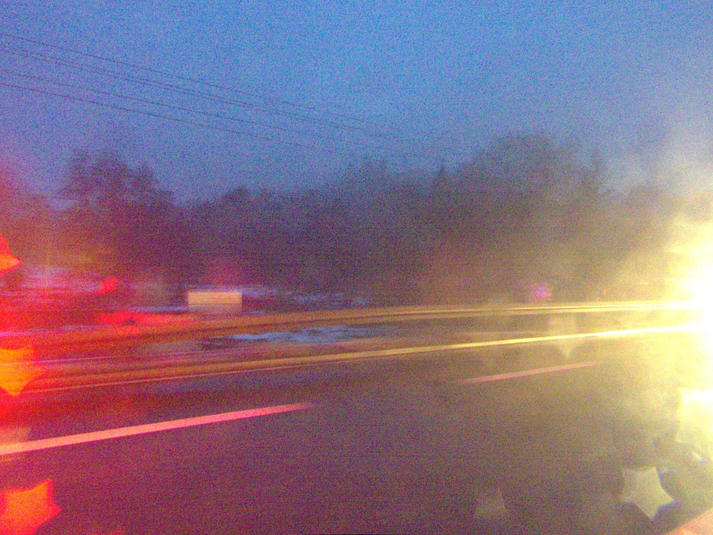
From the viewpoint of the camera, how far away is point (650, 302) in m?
14.3

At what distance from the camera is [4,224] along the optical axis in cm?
6160

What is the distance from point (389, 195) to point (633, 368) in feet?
170

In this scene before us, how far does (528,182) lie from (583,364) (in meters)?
60.0

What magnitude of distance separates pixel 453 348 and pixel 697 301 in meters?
11.9

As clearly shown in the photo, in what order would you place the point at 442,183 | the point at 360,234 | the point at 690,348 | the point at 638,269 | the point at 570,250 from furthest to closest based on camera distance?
1. the point at 442,183
2. the point at 360,234
3. the point at 570,250
4. the point at 638,269
5. the point at 690,348

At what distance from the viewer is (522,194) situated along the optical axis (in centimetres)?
6319

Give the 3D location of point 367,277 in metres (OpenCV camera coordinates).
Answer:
(1.45, 1.35, 57.85)

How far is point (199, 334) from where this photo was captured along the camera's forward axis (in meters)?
7.34

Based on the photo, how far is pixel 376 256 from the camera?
57916 mm

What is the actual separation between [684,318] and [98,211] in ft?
260

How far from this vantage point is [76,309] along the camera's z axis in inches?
1094

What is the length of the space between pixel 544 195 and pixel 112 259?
231 ft

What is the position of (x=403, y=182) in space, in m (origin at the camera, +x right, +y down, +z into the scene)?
(6.33, -11.07, 59.23)

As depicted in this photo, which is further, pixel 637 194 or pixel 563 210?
pixel 563 210

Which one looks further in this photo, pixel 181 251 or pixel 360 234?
pixel 181 251

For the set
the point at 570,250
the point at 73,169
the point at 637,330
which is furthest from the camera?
the point at 73,169

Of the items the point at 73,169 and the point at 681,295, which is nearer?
the point at 681,295

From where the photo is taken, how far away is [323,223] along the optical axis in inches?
2859

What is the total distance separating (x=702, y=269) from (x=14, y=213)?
97666 millimetres

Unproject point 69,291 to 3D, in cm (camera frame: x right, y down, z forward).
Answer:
(-4477, 357, 6859)

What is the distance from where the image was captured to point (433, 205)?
64.2 m

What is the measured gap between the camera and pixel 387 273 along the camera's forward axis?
192 ft
